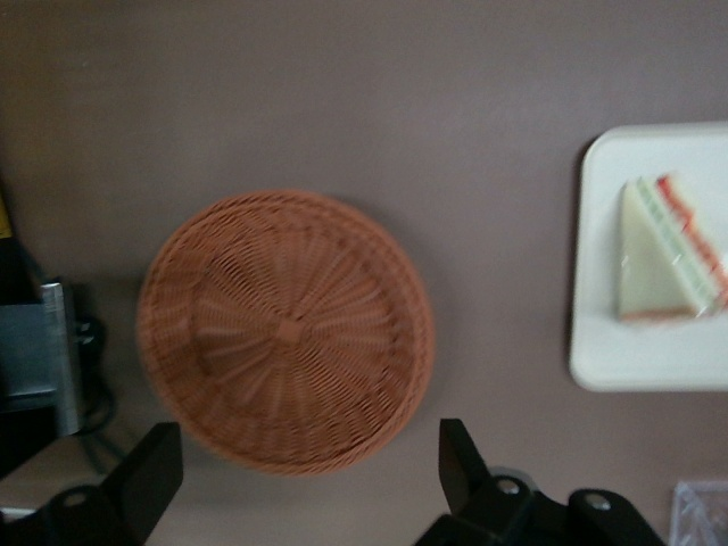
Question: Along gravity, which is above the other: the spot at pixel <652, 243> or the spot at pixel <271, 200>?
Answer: spot at pixel <271, 200>

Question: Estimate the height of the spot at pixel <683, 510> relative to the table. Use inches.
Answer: 0.0

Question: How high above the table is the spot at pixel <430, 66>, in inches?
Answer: 0.0

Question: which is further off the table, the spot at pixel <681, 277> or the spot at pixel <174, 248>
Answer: spot at pixel <681, 277>

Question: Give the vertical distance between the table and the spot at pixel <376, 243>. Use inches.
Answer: 2.2

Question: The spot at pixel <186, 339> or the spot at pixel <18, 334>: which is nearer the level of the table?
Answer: spot at pixel <186, 339>

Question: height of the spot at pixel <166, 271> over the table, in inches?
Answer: 1.9

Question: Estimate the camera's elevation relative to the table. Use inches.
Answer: 18.1

